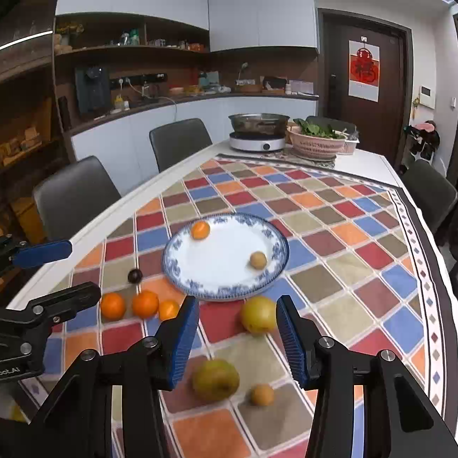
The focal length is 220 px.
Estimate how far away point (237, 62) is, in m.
1.697
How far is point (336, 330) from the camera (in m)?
0.255
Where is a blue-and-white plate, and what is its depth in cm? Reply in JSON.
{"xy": [178, 257], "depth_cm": 36.9}
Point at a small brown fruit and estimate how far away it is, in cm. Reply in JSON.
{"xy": [258, 260], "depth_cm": 33.5}
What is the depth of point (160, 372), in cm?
6.5
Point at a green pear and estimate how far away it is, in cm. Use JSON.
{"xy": [216, 379], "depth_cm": 18.0}
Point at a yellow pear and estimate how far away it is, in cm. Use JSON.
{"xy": [259, 314], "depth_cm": 24.0}
